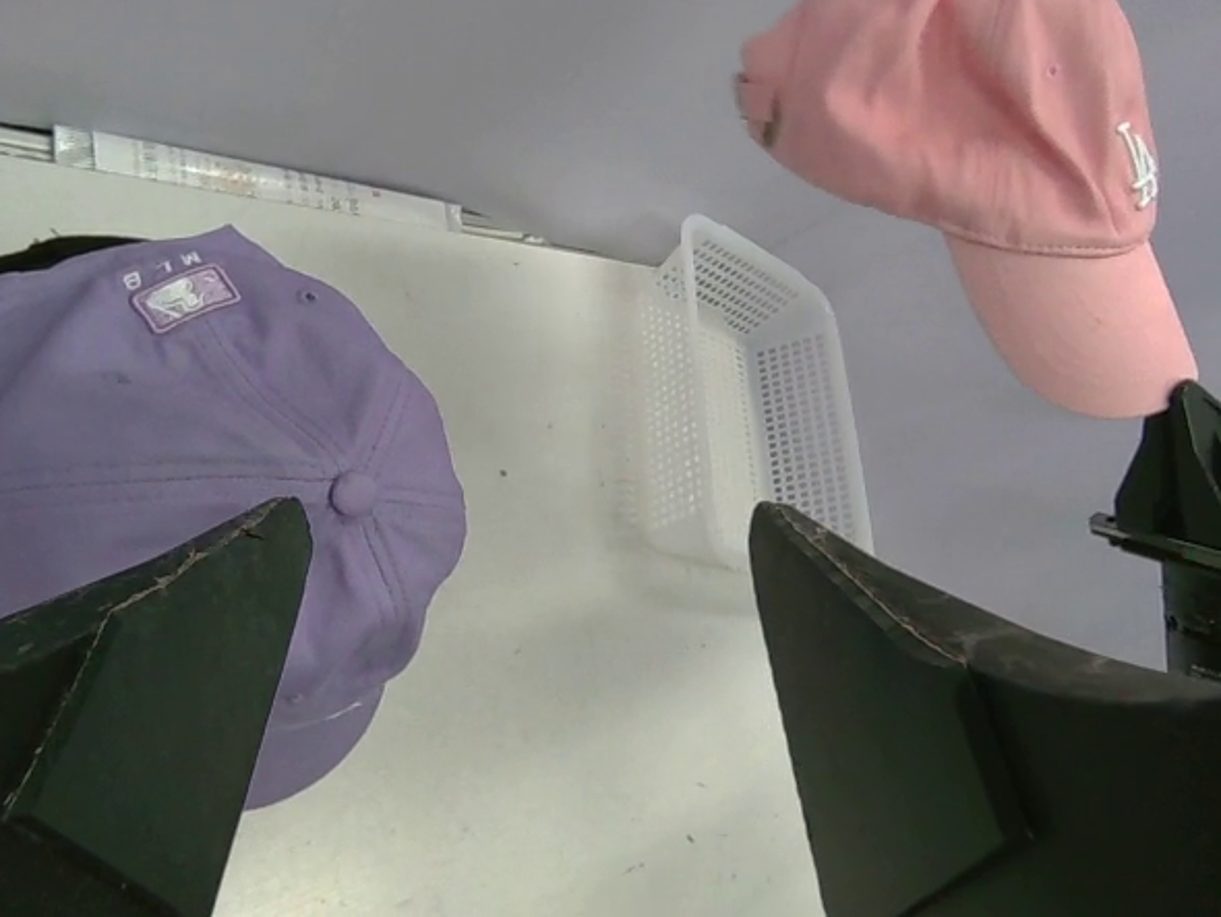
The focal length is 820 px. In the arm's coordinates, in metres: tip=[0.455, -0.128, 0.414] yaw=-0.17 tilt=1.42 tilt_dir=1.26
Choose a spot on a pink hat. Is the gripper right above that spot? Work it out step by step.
Pink hat: pixel (950, 87)
Where the gripper would land: (37, 724)
Error right in the picture ≈ 0.199 m
Error up in the picture ≈ 0.240 m
Picture right, in the arm's axes = (cos(yaw), sin(yaw)) = (cos(-0.17), sin(-0.17)) = (0.986, -0.169)
Picture up, in the arm's axes = (-sin(yaw), cos(yaw)) = (0.169, 0.986)
Move = error right × picture right + error up × picture up = 0.199 × (0.986, -0.169) + 0.240 × (0.169, 0.986) = (0.237, 0.203) m
New position = tip + move = (0.455, -0.128) + (0.237, 0.203) = (0.692, 0.075) m
Distance to move = √(0.237² + 0.203²) = 0.312 m
Lined up (within 0.02 m)? 0.312 ≥ 0.02, so no
